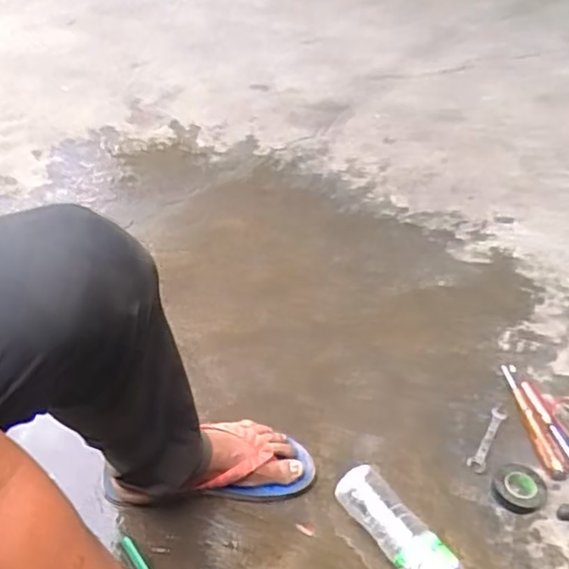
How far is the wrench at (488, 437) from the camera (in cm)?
90.9
